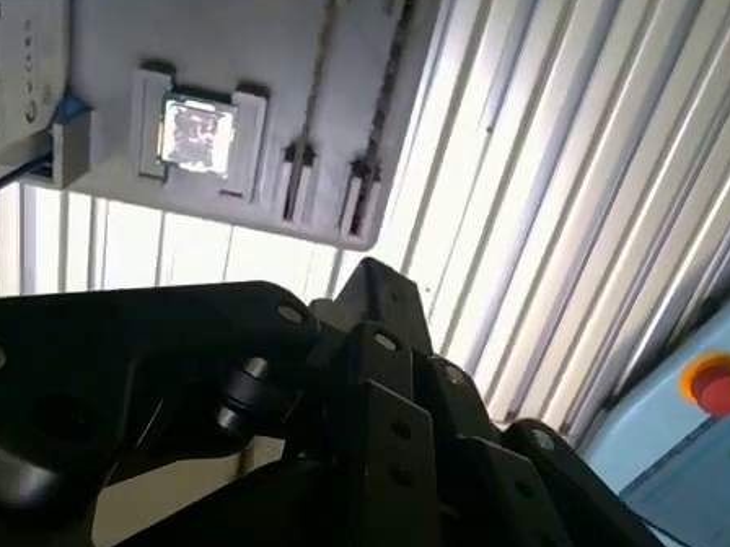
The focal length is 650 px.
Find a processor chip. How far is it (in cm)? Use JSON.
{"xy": [197, 135], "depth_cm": 32.3}
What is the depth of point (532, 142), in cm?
34.6
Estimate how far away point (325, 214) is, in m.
0.352
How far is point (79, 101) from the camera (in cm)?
32.1
